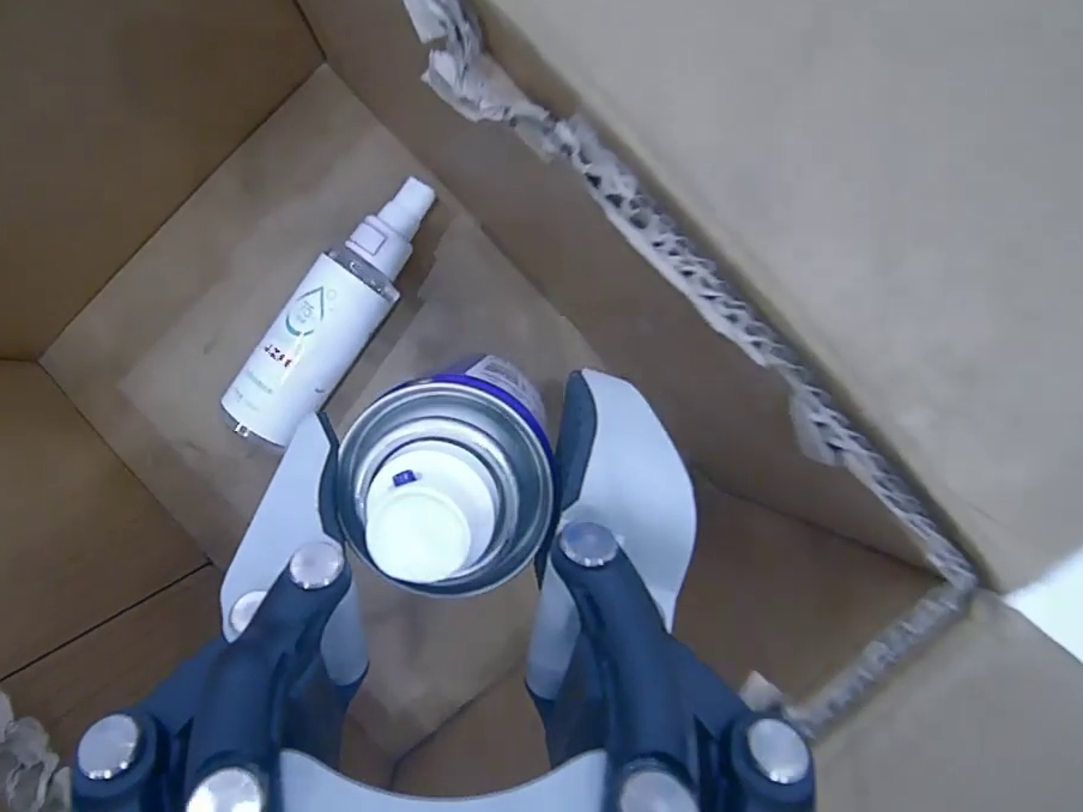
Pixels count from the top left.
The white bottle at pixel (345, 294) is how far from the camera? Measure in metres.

0.258 metres or so.

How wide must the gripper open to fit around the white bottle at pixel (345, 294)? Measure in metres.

Around 0.039 metres across.

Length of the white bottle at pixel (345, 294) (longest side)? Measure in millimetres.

I'd put the white bottle at pixel (345, 294) at 142 millimetres.

